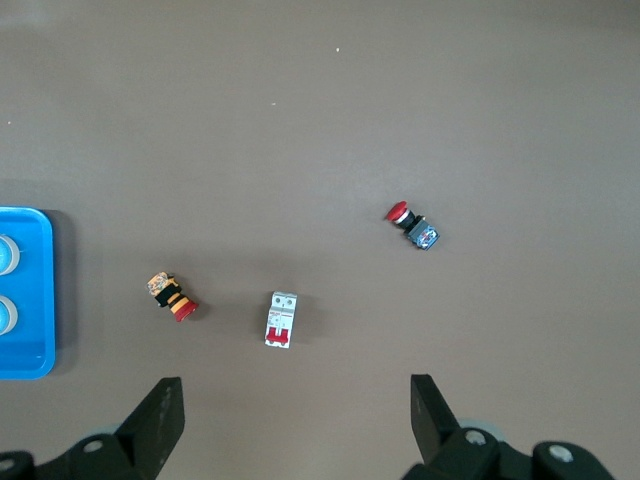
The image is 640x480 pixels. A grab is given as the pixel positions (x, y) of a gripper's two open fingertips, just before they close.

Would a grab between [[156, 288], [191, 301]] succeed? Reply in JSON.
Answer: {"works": false, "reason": "too_narrow"}

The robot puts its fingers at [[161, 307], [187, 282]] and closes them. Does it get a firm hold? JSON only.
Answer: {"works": true}

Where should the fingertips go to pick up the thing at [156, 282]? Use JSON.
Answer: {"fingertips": [[156, 272], [199, 311]]}

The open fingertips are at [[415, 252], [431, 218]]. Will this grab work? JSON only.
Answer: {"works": true}

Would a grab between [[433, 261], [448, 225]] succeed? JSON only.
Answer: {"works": false, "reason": "misses"}

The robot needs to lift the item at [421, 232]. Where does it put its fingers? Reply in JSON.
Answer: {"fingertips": [[398, 238], [425, 212]]}

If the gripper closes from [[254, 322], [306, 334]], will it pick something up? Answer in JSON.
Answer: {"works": true}

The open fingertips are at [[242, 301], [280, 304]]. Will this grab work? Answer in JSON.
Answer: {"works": false, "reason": "finger_hits_object"}

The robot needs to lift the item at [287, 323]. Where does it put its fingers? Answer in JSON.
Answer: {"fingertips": [[262, 316], [299, 322]]}

